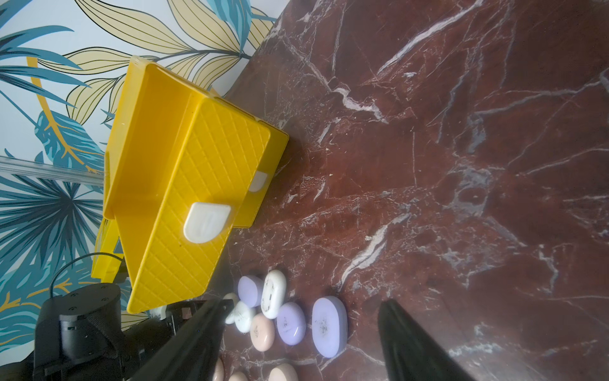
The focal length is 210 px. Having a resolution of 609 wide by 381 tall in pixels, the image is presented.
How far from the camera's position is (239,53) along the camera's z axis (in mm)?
580

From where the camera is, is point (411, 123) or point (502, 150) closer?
point (502, 150)

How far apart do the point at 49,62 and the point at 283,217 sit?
0.640 m

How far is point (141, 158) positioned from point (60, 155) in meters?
0.691

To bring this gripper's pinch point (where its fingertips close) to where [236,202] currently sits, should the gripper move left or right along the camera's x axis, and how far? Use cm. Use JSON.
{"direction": "left", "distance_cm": 6.0}

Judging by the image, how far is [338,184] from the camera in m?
0.309

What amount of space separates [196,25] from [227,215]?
52.2 centimetres

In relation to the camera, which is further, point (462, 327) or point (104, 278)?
point (104, 278)

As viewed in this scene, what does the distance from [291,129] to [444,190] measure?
26.6 centimetres

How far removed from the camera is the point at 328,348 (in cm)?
24.9

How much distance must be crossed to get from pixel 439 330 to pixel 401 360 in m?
0.169

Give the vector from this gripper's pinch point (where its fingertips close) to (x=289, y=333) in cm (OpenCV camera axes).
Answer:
(-1.4, 14.0, 20.3)

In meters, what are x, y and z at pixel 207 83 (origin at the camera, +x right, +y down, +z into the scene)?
(-0.265, -0.281, 0.621)

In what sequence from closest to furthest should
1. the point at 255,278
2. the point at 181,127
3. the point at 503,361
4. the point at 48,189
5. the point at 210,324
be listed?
the point at 210,324
the point at 503,361
the point at 181,127
the point at 255,278
the point at 48,189

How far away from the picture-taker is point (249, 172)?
0.658 ft

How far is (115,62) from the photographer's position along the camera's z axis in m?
0.522

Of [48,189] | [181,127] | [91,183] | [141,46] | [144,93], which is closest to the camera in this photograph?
[144,93]

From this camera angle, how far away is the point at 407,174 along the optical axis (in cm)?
24.7

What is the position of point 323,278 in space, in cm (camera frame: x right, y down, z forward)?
(3.4, 12.0, 30.1)

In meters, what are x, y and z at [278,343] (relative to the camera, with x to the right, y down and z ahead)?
(-0.033, 0.229, 0.336)

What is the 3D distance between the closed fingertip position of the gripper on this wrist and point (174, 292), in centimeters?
16.7

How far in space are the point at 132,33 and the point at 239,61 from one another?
0.790 ft

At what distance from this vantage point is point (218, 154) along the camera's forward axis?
17.3cm

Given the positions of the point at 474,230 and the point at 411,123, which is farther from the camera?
the point at 411,123

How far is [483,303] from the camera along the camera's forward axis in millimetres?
186

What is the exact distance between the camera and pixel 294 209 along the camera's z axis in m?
0.361

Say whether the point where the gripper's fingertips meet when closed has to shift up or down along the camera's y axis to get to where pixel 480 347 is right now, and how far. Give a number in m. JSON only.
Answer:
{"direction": "down", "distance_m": 0.077}
